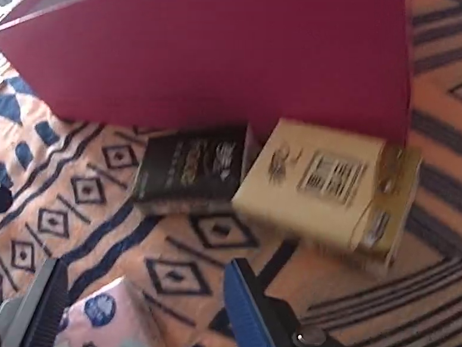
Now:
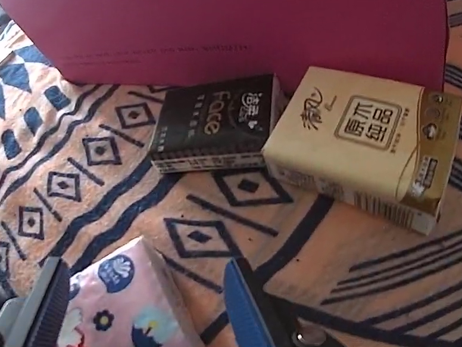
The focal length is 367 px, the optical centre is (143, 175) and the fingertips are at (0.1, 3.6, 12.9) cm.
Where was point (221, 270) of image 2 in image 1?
[195, 305]
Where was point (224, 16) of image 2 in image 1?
[202, 70]
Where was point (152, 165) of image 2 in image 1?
[133, 208]
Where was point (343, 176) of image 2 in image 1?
[303, 227]
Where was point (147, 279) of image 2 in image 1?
[127, 316]
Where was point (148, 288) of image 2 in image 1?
[128, 324]
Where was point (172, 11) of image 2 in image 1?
[155, 63]
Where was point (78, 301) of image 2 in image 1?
[67, 334]
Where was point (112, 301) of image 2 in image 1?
[96, 334]
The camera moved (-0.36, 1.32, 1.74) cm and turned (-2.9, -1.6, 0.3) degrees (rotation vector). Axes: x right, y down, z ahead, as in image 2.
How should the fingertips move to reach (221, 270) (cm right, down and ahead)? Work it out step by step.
Same point in image 1: (195, 305)
Lens distortion: small
Corrected for the turn = (195, 305) rotated by (2.9, 1.6, -0.3) degrees = (205, 285)
Disparity in x = 205 − 221 = -16 px
Pixels from centre = 205 − 143 = 62 px
Depth = (focal length × move right − pixels from centre × move ahead) / disparity = (367 × (-0.36) − 62 × 1.74) / (-16) = (-132.12 − 107.88) / (-16) = -240 / (-16) = 15.0 cm
Right of the camera ≈ 3.3 cm
Down from the camera ≈ 4.1 cm
From the fingertips = (right, down, depth) − fingertips = (3.3, 4.1, 15.0) − (0.1, 3.6, 12.9) = (3.2, 0.5, 2.1) cm
Between the fingers? no
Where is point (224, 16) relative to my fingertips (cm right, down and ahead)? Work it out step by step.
Same point in image 1: (202, 70)
Lens distortion: too large to triangulate
Depth ≈ 15.8 cm
Right of the camera ≈ 3.8 cm
Down from the camera ≈ -7.4 cm
From the fingertips = (right, down, depth) − fingertips = (3.8, -7.4, 15.8) − (0.1, 3.6, 12.9) = (3.7, -11.0, 2.9) cm
Between the fingers? no
